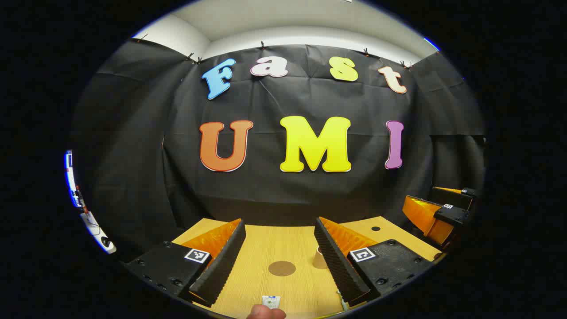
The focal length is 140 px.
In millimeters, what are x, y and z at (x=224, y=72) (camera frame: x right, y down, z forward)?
(-359, -641, 650)

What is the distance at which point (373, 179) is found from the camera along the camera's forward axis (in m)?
0.617

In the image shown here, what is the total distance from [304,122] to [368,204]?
23.08 inches

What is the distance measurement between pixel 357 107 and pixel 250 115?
22.25 inches

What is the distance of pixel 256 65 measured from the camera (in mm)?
641

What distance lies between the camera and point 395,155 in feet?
1.848

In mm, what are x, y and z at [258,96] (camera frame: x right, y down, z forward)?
(-123, -397, 660)

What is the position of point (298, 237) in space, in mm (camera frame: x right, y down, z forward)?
(70, 367, 545)

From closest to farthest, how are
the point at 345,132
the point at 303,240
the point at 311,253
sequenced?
1. the point at 311,253
2. the point at 303,240
3. the point at 345,132

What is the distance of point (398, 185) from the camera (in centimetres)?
58.7

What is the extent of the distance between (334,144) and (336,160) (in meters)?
0.088

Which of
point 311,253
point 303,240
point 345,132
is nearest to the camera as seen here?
point 311,253

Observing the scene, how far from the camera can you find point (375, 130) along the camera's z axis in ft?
1.982

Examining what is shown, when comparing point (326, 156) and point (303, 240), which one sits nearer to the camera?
point (303, 240)

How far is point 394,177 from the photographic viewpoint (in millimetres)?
591

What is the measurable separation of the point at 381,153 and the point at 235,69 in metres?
1.003

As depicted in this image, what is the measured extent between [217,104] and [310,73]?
0.556 m

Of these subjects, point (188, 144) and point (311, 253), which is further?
point (188, 144)

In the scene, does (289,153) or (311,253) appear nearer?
(311,253)

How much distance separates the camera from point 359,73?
24.26 inches

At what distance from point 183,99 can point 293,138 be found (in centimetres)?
72.1

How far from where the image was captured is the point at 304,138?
642 millimetres

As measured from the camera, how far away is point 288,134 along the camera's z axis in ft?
2.121
